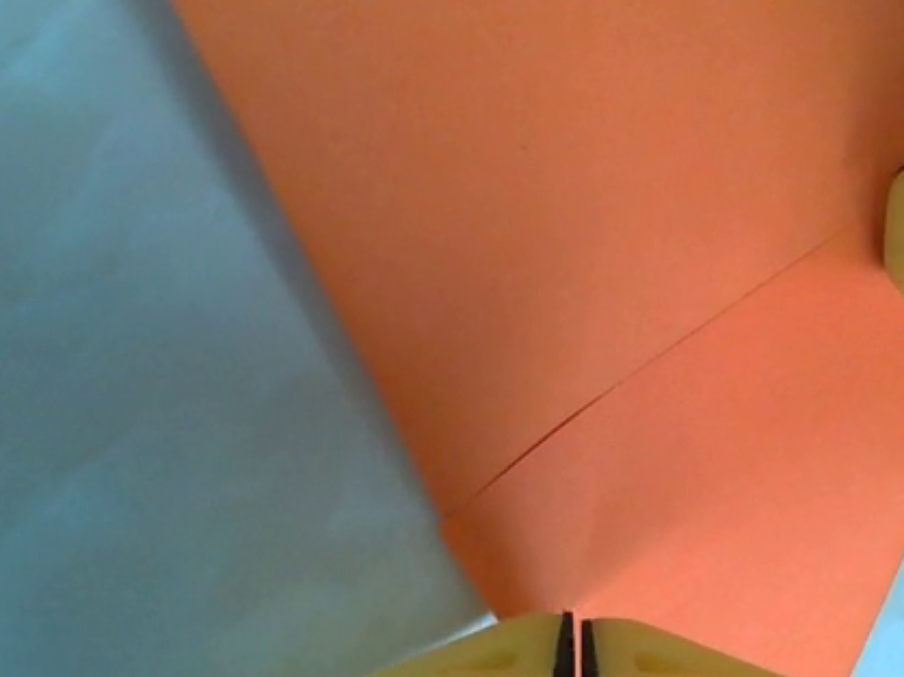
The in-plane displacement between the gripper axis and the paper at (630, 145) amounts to 0.5 cm right and 5.2 cm up.
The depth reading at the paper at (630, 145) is 9.0 cm.
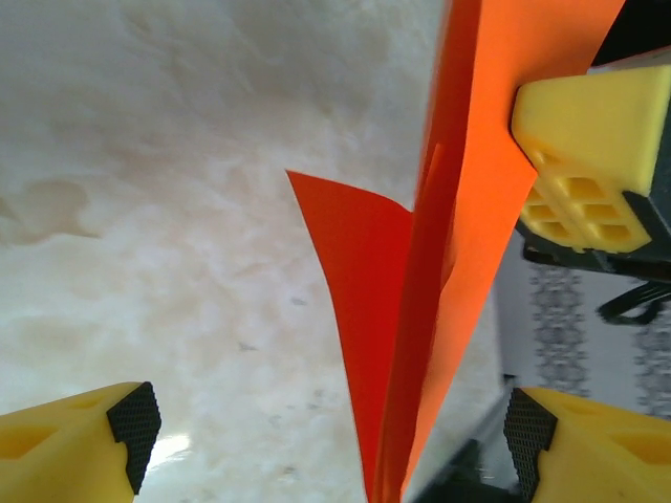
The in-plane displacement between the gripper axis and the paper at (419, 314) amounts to 2.1 cm right and 1.4 cm up.
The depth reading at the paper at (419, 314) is 10.1 cm.
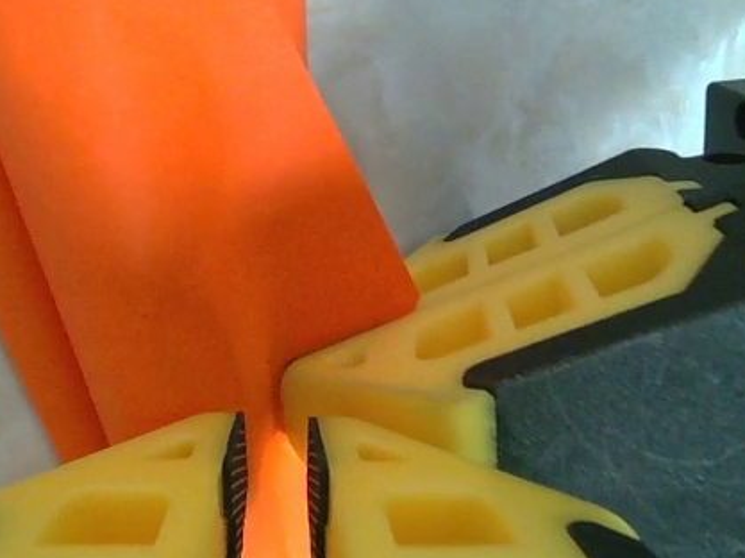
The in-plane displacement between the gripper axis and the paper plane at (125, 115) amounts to 1.9 cm left and 4.2 cm up.
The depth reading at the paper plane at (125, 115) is 8.8 cm.
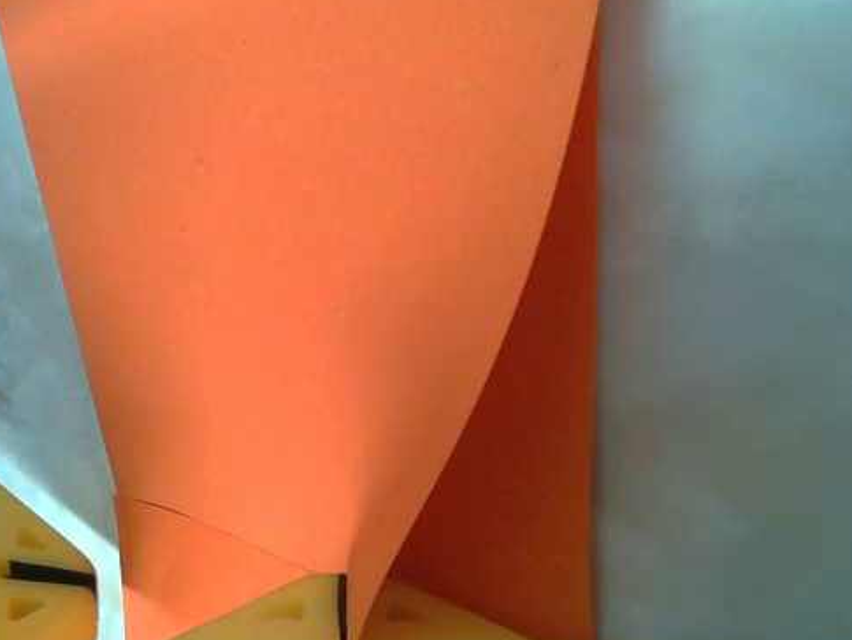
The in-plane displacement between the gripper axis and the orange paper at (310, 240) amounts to 0.5 cm left and 4.6 cm up.
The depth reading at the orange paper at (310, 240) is 9.2 cm.
